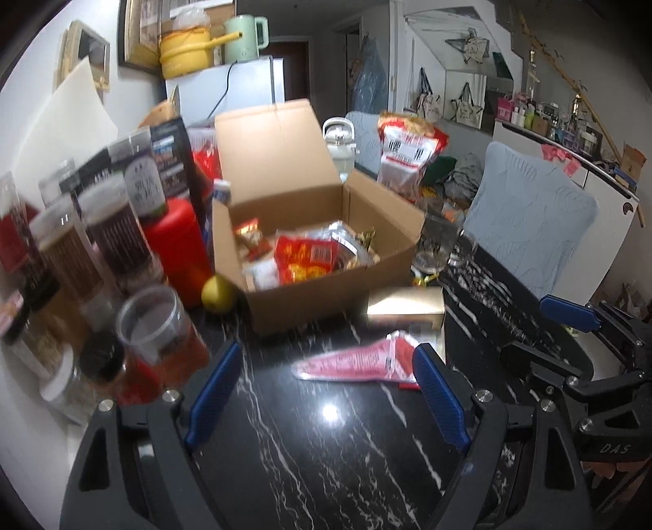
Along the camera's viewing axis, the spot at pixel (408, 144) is 46 centimetres out.
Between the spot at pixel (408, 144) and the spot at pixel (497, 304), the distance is 37 centimetres.
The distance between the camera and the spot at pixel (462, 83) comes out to 166 centimetres.
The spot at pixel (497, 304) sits 35 centimetres from the camera.
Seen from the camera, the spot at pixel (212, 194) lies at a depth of 41 centimetres.
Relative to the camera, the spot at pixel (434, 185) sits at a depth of 210 centimetres.
